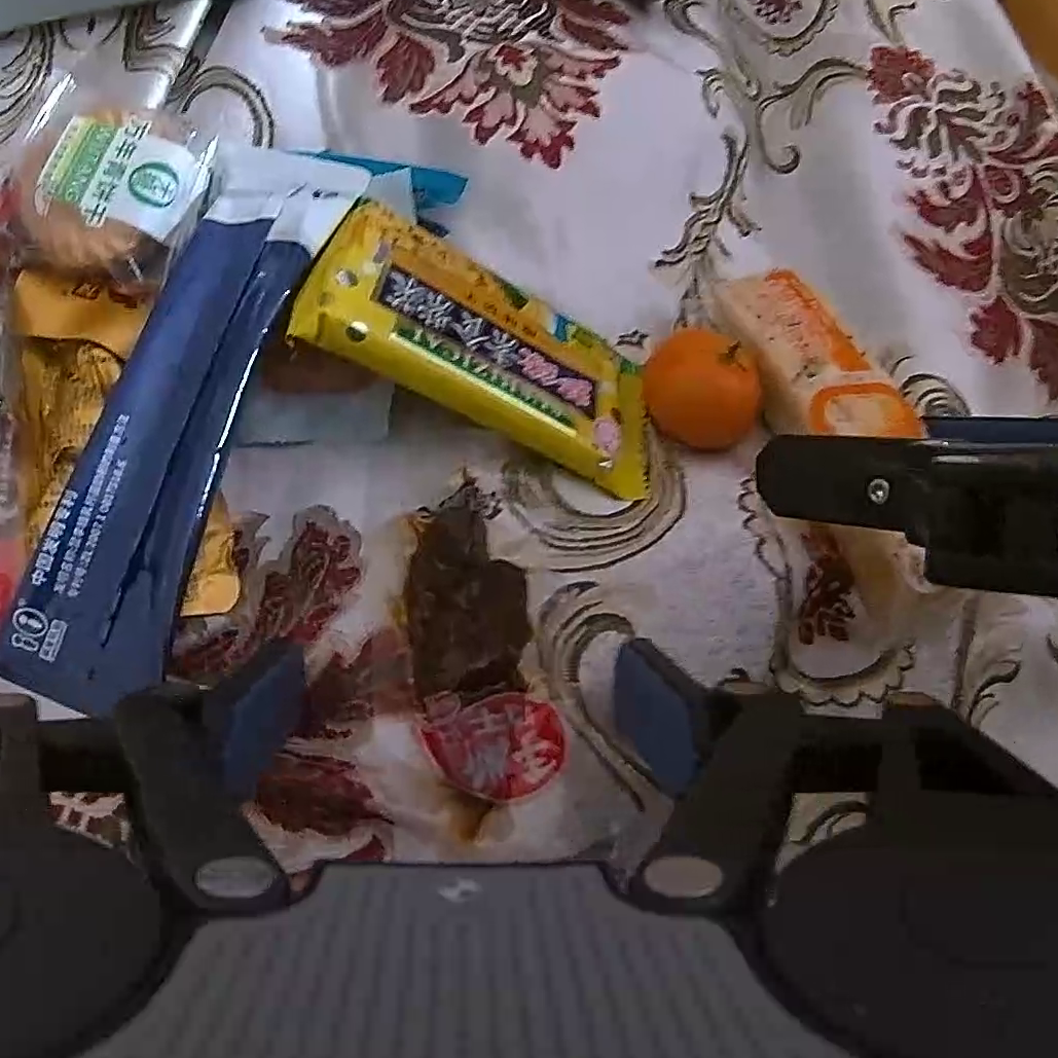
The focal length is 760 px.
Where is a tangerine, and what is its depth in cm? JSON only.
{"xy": [701, 387], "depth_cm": 20.9}
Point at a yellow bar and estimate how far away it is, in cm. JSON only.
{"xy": [476, 353], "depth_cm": 20.0}
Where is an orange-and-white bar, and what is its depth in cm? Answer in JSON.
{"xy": [805, 353], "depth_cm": 20.9}
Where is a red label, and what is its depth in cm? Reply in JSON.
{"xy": [495, 748], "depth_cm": 14.2}
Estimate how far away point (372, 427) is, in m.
0.212
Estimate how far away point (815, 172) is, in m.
0.286
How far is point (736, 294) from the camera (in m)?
0.232
